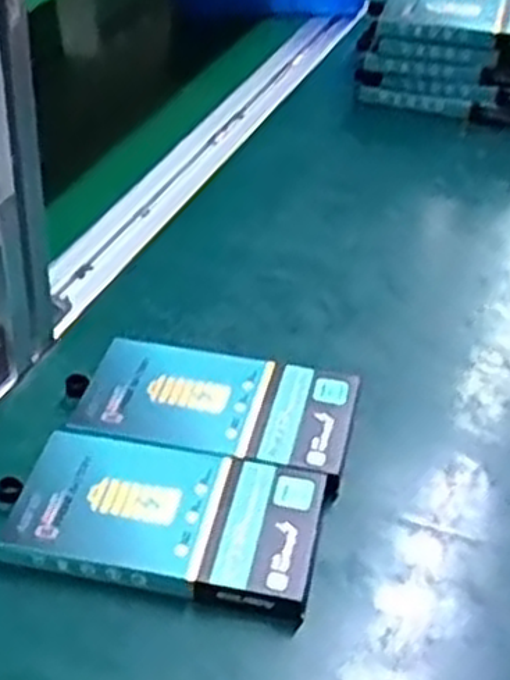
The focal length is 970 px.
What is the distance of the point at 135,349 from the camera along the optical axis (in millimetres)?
524

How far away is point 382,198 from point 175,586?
1.330 feet

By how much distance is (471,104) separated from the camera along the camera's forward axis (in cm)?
80.8

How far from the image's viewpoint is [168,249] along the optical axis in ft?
2.103

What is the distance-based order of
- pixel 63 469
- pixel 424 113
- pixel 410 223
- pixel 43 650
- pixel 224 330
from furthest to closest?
pixel 424 113 > pixel 410 223 > pixel 224 330 > pixel 63 469 > pixel 43 650

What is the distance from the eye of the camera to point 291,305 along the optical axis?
590 millimetres

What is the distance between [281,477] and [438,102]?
459 millimetres

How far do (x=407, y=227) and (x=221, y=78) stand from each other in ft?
1.292

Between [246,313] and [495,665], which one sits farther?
[246,313]

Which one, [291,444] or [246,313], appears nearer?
[291,444]

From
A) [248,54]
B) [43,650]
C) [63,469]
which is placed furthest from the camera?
[248,54]

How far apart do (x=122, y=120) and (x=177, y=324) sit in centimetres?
83.6

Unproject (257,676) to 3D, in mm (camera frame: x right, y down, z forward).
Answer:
(2, 135, 379)

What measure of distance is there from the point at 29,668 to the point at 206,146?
1.628 feet

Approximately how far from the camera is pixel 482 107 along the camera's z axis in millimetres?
807

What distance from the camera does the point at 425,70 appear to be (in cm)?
80.5

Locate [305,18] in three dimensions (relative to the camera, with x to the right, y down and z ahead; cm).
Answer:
(4.4, -29.6, 98.1)

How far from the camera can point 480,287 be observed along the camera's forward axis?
628 mm

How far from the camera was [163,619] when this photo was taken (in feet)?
1.308

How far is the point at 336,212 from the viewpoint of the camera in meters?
0.707

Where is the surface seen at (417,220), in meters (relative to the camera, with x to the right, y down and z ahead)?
(0.111, -0.079, 0.708)

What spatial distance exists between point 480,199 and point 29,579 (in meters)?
0.477

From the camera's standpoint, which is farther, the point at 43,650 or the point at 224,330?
the point at 224,330
